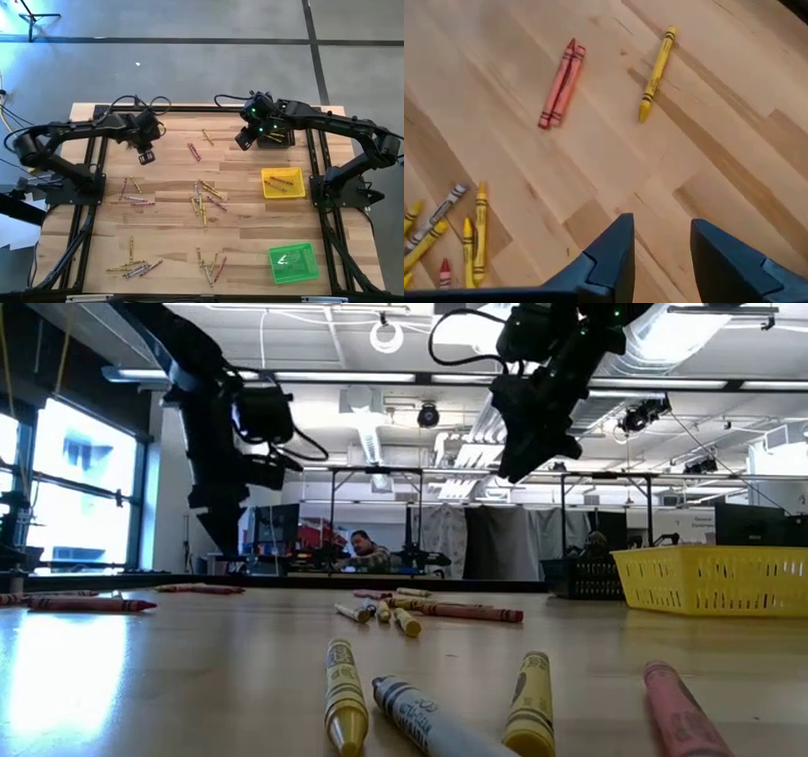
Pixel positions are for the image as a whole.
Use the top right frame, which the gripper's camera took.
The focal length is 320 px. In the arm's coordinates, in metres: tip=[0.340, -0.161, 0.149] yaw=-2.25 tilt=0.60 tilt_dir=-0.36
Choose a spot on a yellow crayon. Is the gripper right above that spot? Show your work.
Yellow crayon: at (656, 72)
Going straight down, the gripper lands at: (693, 235)
Offset right in the image ≈ -0.027 m
Offset up in the image ≈ 0.143 m
Image right, in the arm's axes = (cos(yaw), sin(yaw)) = (cos(-2.25), sin(-2.25)) = (-0.628, -0.778)
Image up, in the arm's axes = (-sin(yaw), cos(yaw)) = (0.778, -0.628)
Move = offset right × image right + offset up × image up = -0.027 × (-0.628, -0.778) + 0.143 × (0.778, -0.628) = (0.128, -0.069) m
Goal = tip + move = (0.340, -0.161) + (0.128, -0.069) = (0.468, -0.230) m
Length of the move = √(0.128² + (-0.069)²) = 0.145 m
Lined up (within 0.02 m)? 0.145 ≥ 0.02, so no
